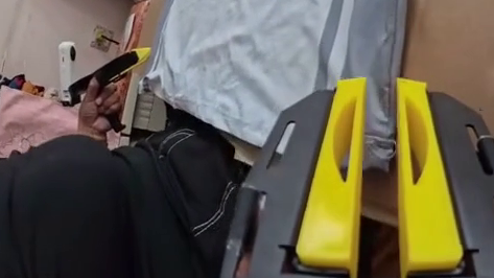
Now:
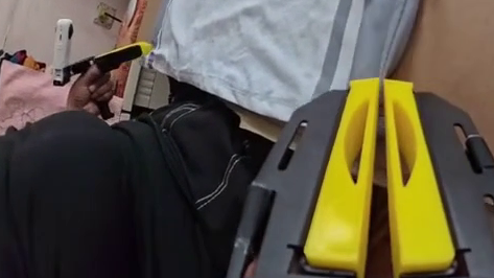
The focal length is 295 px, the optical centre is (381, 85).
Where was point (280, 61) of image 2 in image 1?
[270, 92]
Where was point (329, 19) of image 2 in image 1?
[315, 48]
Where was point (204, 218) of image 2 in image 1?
[200, 246]
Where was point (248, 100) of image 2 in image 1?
[240, 130]
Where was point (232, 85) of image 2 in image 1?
[225, 114]
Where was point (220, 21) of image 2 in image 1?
[212, 48]
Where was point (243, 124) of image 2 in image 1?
[238, 155]
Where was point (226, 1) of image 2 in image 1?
[216, 28]
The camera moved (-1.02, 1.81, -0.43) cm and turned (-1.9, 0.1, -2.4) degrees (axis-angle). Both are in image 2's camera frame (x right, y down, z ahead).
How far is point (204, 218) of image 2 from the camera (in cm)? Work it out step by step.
Same point in image 1: (200, 246)
Lens distortion: too large to triangulate
Depth by eye ≈ 27.4 cm
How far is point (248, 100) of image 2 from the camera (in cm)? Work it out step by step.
Same point in image 1: (240, 130)
Lens distortion: too large to triangulate
Depth by eye ≈ 30.8 cm
